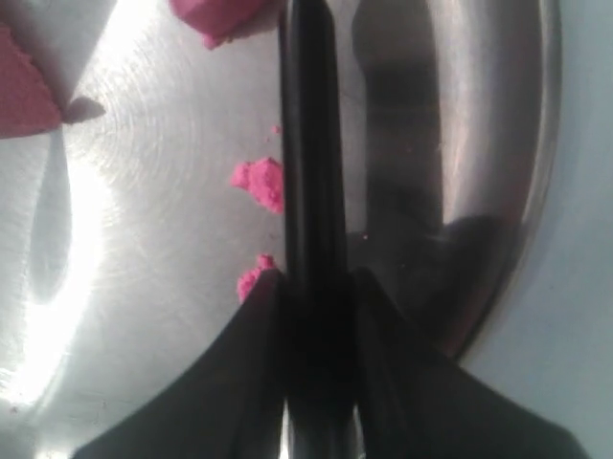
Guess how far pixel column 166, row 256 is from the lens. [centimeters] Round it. 15cm.
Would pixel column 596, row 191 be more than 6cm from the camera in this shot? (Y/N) Y.
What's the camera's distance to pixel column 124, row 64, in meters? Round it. 0.14m.
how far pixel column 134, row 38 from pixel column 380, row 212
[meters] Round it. 0.09m.
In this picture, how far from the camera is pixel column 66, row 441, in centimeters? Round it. 16cm.
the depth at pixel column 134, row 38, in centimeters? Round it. 14cm.
